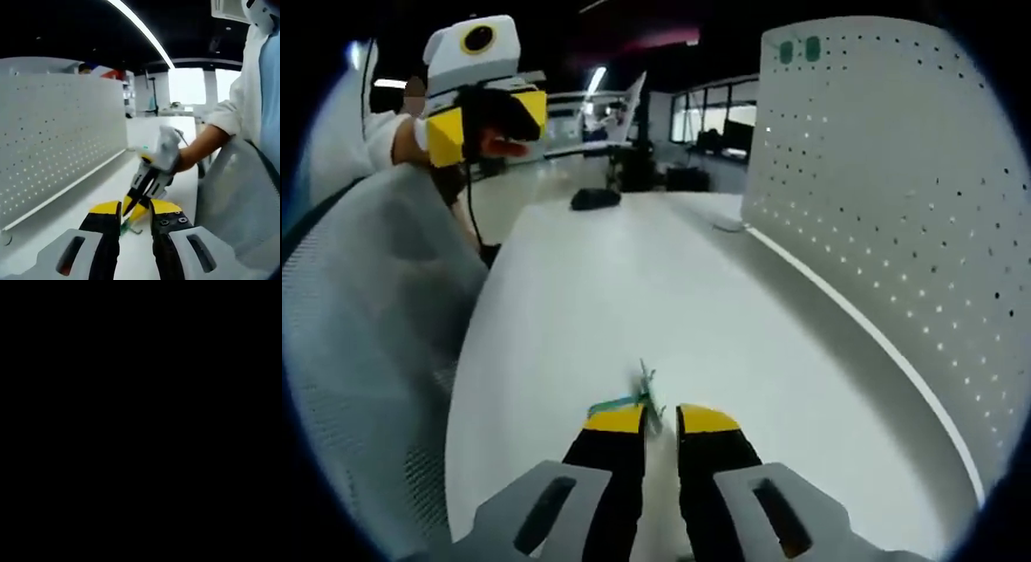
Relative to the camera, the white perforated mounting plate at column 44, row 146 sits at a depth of 10.5 inches.
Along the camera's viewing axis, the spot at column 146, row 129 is 44.2 inches out.
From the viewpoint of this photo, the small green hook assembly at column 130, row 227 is 8.5 inches away.
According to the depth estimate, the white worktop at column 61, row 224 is 7.9 inches from the camera.
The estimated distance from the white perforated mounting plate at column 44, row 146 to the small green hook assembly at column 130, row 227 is 11.9 inches.
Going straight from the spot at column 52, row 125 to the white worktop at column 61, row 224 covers 10.6 inches.
